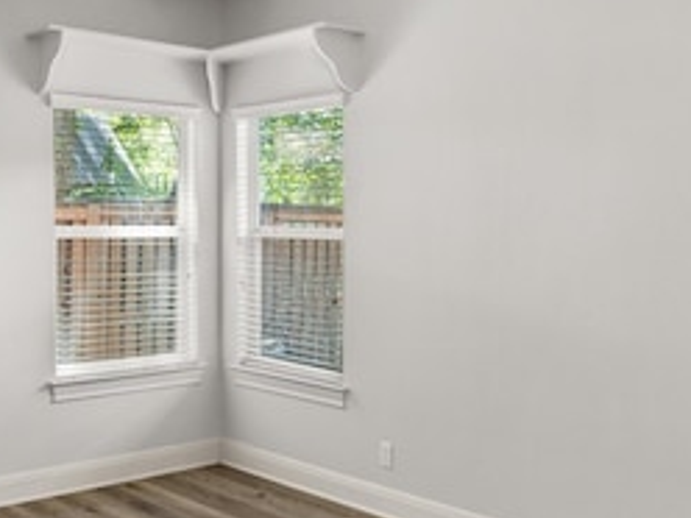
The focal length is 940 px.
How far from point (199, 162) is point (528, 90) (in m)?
2.09

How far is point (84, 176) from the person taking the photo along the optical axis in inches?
189

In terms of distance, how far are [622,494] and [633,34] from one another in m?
1.68

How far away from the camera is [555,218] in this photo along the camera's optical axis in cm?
368

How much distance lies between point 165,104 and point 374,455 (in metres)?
2.14

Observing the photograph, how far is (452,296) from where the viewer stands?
160 inches

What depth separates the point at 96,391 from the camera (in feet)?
15.6

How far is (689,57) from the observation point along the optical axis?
10.7 ft

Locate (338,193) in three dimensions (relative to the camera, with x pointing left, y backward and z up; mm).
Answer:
(38, -4645, 328)

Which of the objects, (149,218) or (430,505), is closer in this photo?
(430,505)

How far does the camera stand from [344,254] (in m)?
4.56

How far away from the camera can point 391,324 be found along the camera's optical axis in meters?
4.34

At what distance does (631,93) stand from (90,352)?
2.94 metres

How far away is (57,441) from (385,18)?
2.61 m

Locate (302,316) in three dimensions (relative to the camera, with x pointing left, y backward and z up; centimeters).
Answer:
(23, -487, -29)

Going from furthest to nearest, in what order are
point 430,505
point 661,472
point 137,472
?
point 137,472 → point 430,505 → point 661,472

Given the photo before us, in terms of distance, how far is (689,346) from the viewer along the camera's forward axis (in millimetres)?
3279

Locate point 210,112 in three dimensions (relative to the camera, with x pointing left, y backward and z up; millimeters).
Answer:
(758, -5188, 820)

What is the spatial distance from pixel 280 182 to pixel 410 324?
1.22 m

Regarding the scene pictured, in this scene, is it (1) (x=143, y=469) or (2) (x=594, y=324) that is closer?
(2) (x=594, y=324)

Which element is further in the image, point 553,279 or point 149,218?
point 149,218

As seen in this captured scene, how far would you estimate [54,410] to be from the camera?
15.2 feet

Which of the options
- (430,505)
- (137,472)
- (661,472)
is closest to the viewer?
(661,472)
